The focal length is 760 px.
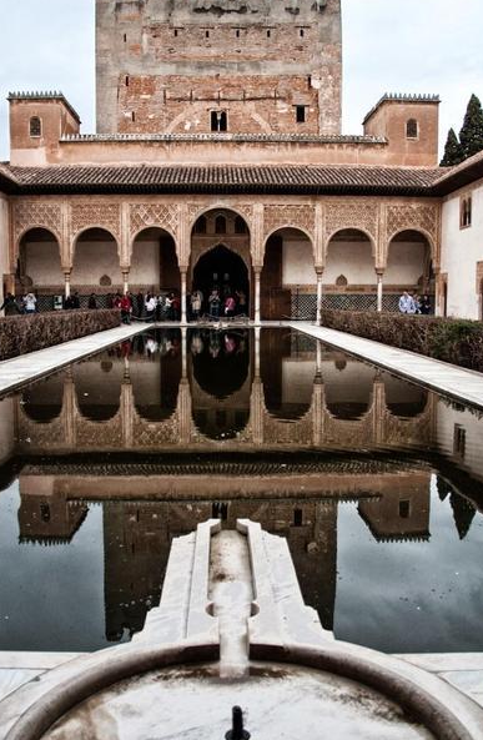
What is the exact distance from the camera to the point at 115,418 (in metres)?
7.53

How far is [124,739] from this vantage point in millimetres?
2008

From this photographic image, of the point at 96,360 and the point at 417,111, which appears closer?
the point at 96,360

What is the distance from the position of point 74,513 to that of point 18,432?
2.54m

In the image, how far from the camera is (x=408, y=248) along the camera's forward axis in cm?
2743

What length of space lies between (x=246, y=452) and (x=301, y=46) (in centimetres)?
3144

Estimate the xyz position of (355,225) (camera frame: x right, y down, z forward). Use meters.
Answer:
(3.71, -4.74, 25.04)

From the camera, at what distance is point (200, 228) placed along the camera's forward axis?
27.1 m

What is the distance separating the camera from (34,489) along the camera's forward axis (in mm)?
4838

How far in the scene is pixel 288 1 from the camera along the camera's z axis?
33.7 m

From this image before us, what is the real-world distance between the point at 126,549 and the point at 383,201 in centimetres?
2284

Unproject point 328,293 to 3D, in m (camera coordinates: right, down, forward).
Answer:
(3.11, -2.71, 27.23)

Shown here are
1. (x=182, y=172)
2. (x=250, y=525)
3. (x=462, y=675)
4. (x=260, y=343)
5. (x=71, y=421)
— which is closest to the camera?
(x=462, y=675)

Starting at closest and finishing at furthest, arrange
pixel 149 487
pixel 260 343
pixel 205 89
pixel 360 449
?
pixel 149 487 < pixel 360 449 < pixel 260 343 < pixel 205 89

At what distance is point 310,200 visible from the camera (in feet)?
81.6

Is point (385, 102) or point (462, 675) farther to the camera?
point (385, 102)

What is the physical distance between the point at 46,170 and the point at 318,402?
2036 centimetres

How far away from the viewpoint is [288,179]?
24.6 m

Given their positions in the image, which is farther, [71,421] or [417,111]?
[417,111]

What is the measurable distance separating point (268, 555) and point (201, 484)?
1416 mm

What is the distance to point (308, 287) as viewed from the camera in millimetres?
27449

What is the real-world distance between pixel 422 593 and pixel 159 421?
14.3ft

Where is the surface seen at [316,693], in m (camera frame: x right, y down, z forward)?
(0.22, 0.94, 2.24)
